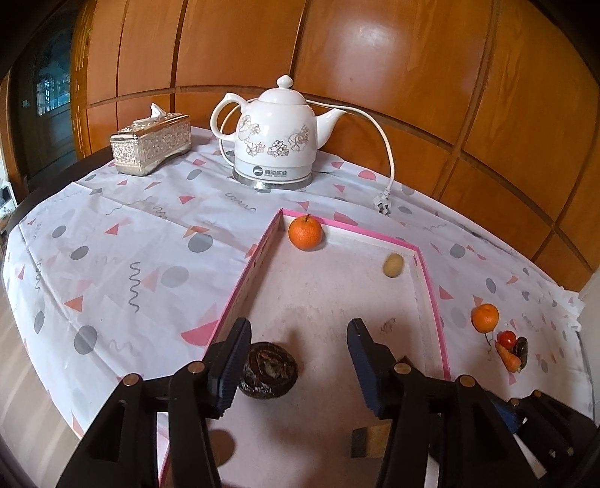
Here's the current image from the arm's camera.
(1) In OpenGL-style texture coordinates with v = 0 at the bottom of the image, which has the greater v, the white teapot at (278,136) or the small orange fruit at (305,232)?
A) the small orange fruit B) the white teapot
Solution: B
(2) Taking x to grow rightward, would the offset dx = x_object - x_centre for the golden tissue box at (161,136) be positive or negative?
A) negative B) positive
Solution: A
